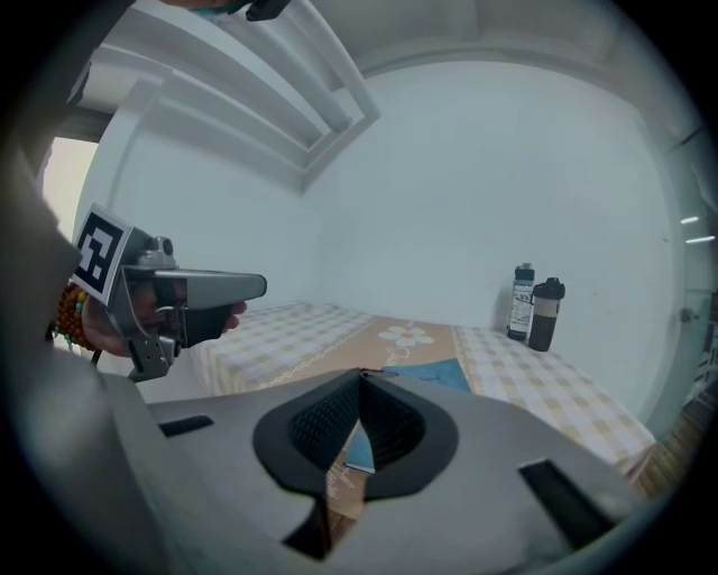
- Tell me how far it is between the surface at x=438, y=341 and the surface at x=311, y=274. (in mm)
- About 759 millimetres.
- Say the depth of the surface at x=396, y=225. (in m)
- About 0.740 metres.
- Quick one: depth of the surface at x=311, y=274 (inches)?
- About 38.4 inches.
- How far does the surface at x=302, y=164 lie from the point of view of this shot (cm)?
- About 98.1 centimetres.
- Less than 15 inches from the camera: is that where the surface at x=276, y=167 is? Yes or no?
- No.
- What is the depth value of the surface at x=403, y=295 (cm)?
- About 73.4 centimetres.
